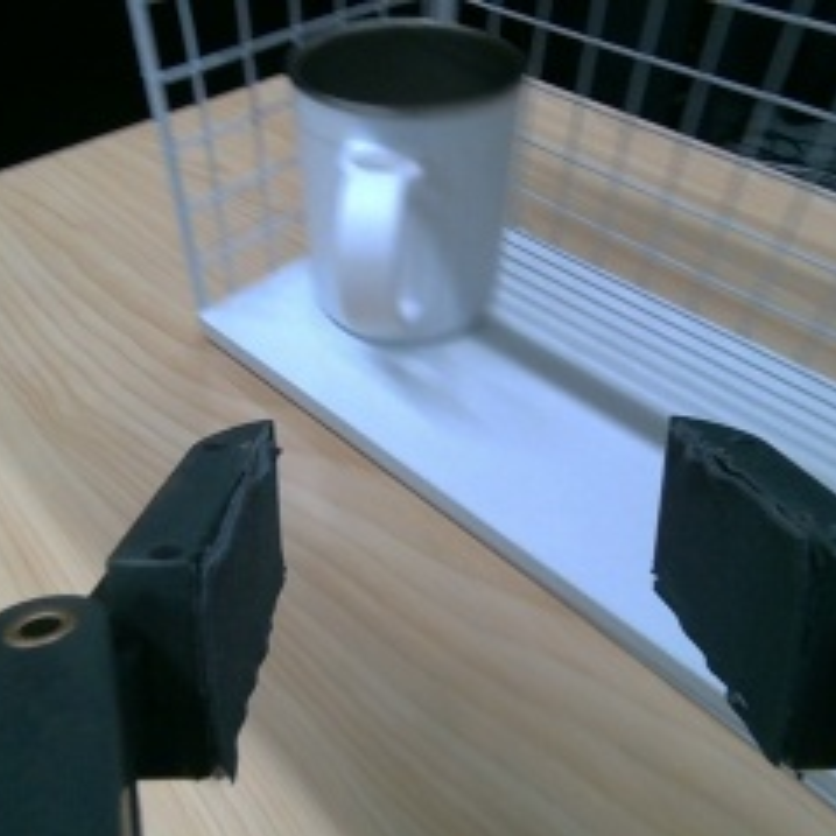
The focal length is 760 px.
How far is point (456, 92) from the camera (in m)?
0.29
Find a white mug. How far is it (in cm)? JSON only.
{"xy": [407, 82], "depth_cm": 29.5}
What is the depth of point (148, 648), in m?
0.07
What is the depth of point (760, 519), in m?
0.08
